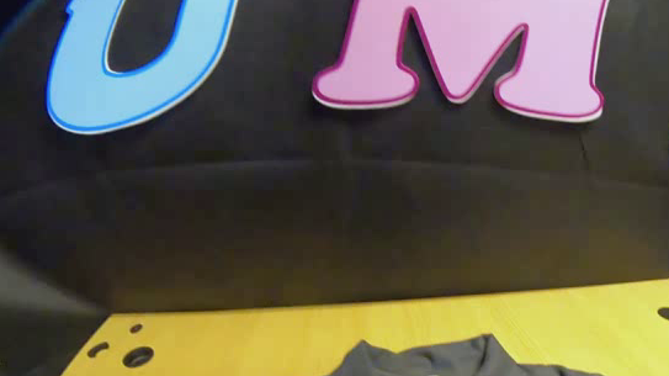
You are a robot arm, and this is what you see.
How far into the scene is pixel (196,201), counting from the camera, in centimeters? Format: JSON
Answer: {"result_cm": 51.0}
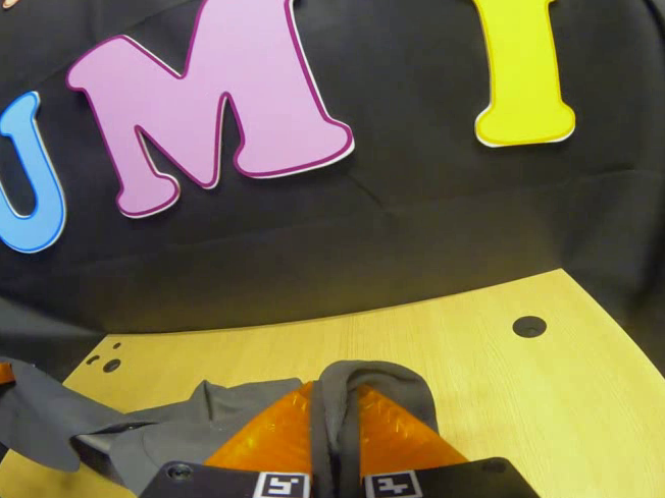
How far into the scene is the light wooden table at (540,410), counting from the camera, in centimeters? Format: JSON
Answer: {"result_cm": 27.2}
